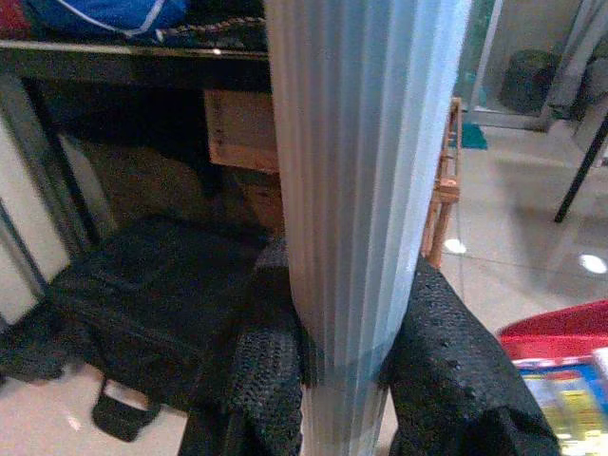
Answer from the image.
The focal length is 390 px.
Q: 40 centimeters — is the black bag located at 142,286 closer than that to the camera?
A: No
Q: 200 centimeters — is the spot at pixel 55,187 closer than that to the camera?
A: Yes
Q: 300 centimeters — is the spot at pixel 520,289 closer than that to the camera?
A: Yes
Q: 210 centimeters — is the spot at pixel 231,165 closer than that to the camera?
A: Yes
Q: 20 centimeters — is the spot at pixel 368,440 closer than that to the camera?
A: Yes
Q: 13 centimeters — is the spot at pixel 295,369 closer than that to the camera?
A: Yes
